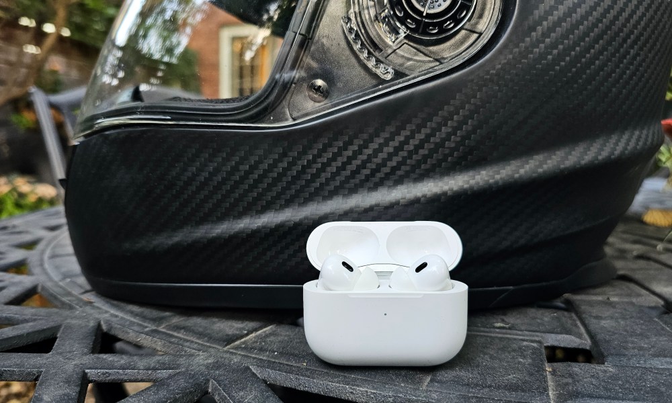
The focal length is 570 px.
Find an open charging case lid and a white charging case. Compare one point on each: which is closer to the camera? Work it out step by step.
Open charging case lid: at (384, 244), depth ≈ 23.6 cm
White charging case: at (385, 305), depth ≈ 20.7 cm
Comparison: 20.7 < 23.6
Answer: white charging case
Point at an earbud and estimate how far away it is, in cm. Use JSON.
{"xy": [345, 275], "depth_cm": 21.0}
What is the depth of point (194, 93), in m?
0.26
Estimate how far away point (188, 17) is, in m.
0.27
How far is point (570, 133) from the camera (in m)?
0.26
